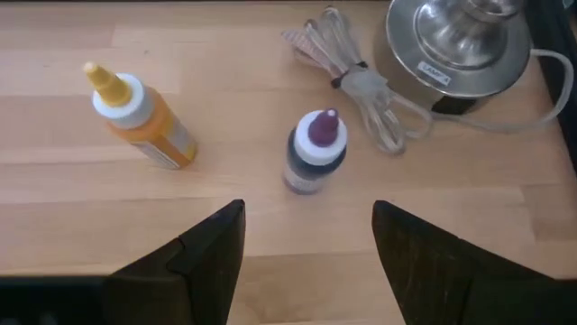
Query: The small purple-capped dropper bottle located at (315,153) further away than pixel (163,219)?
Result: No
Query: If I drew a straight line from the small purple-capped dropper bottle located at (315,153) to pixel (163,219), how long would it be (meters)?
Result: Roughly 0.146 m
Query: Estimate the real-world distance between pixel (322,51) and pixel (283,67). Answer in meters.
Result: Roughly 0.039 m
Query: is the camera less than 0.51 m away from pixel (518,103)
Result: Yes
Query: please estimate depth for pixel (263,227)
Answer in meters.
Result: Roughly 0.229 m
